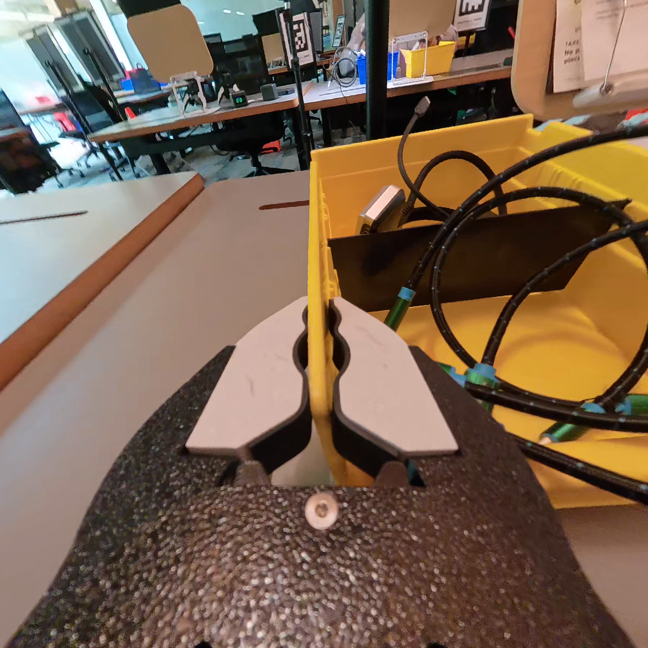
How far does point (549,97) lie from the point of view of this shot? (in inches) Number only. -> 11.4
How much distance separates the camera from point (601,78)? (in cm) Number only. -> 26.8
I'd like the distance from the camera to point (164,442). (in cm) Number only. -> 6.4
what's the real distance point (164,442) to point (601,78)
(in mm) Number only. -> 460
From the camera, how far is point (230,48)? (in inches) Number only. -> 84.5
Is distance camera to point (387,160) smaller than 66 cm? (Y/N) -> Y
